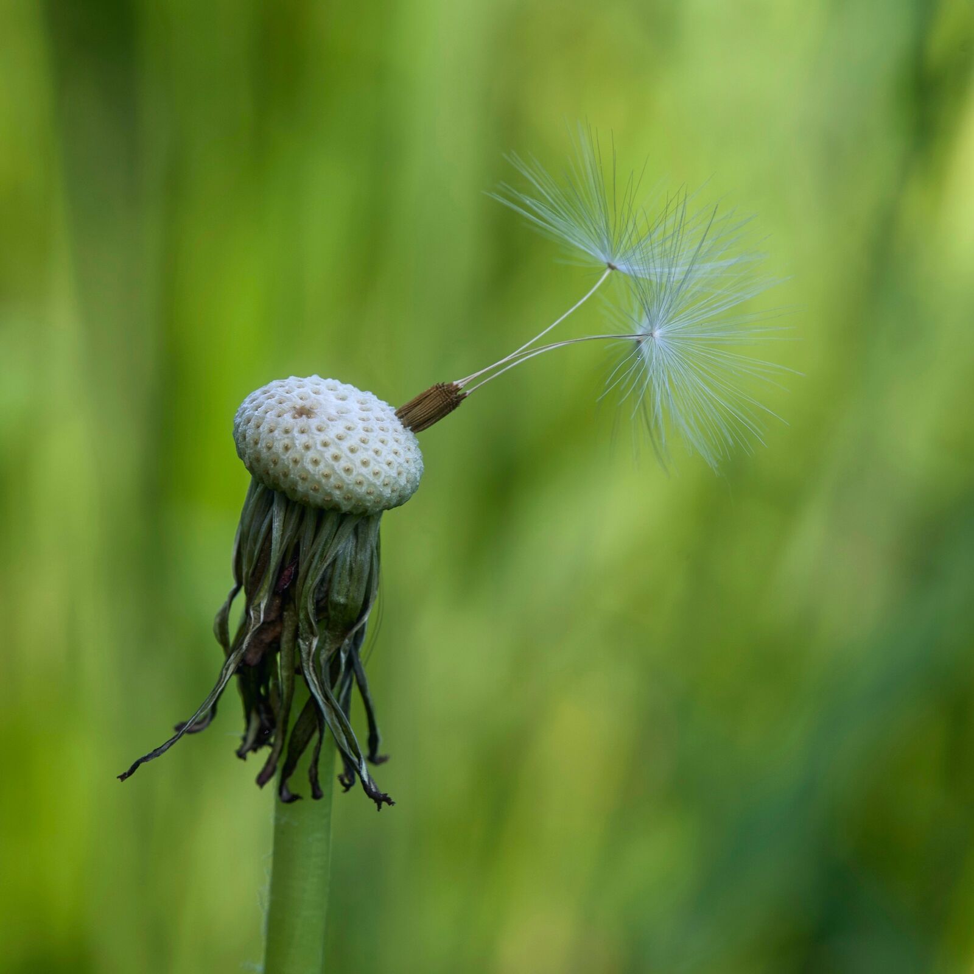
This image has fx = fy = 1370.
In the real world, the longest dimension of the bare dandelion receptacle seen at (307, 574) is about 2.3 cm.
In this image, the depth of the white dotted receptacle seen at (327, 445) is roughly 7.0 cm.
